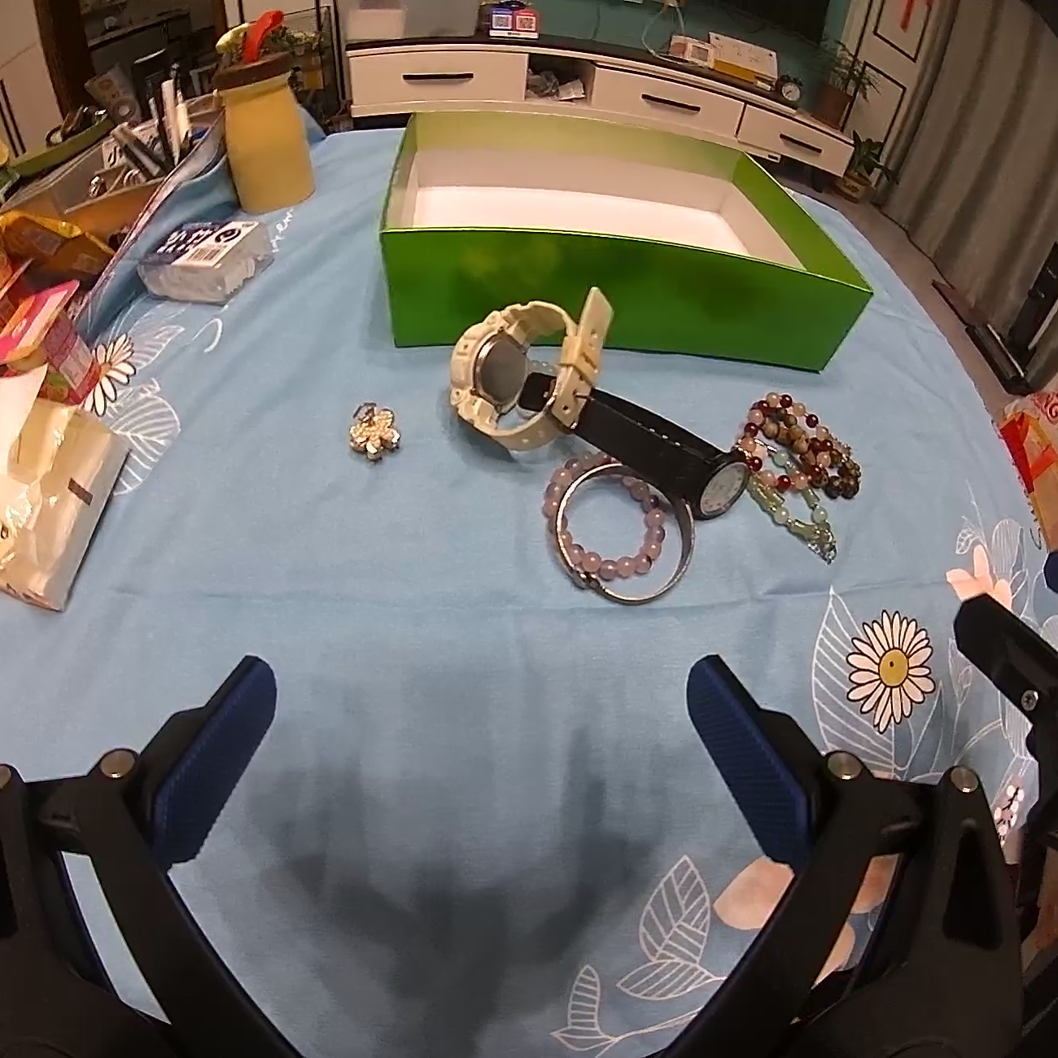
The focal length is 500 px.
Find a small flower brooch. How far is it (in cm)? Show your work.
Location: (373, 431)
Edge pixels: (351, 422), (400, 443)
Size in the image = sqrt((400 - 351)^2 + (443 - 422)^2) = 53 px
Physical size: about 2.4 cm
Depth = focal length * physical size / size in the image = 500 * 2.4 / 53 = 22.6 cm
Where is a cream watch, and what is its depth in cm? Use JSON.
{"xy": [520, 373], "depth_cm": 22.0}
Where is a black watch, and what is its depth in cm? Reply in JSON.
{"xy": [675, 460], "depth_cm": 18.9}
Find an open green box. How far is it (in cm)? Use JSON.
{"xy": [626, 285], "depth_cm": 21.6}
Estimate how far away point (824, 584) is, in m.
0.194
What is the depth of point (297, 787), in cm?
15.2
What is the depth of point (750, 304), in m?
0.221
